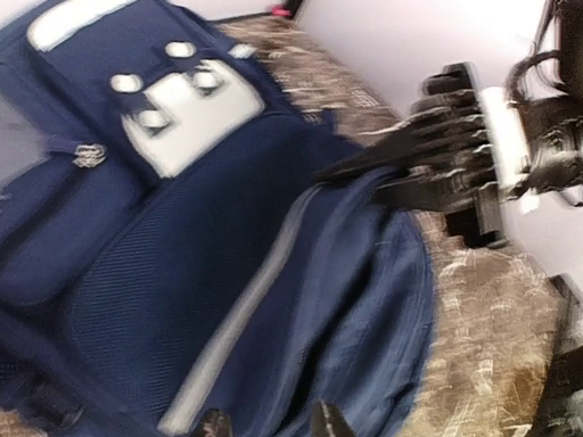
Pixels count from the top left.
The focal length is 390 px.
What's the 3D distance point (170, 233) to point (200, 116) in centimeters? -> 9.6 centimetres
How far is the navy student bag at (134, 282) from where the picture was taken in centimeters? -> 21.2 centimetres
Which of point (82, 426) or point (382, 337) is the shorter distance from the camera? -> point (82, 426)
